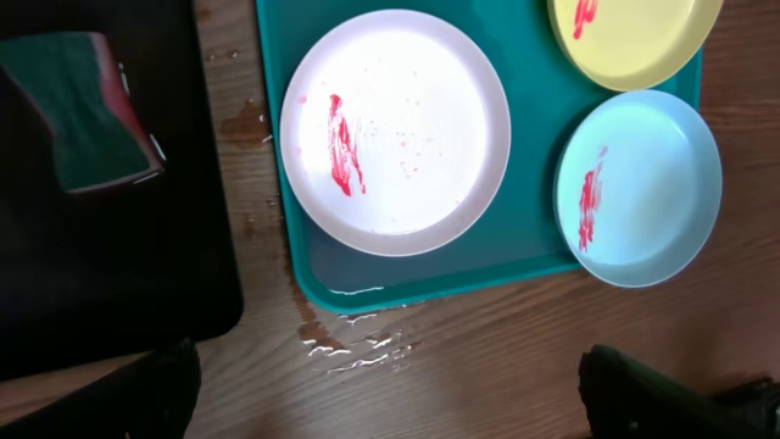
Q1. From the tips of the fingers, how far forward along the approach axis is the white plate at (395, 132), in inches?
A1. 9.8 in.

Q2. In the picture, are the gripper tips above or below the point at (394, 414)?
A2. Above.

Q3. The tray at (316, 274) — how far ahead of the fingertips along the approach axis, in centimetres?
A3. 20.3 cm.

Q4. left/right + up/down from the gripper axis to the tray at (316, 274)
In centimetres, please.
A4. Left 6.2 cm, down 11.2 cm.

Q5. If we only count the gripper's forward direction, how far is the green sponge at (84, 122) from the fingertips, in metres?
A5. 0.170 m.

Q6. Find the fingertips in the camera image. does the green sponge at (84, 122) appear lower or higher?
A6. Higher.

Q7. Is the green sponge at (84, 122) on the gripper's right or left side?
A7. Left.

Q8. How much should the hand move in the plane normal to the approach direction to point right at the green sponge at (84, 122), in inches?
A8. Left 7.4 in, up 0.8 in.

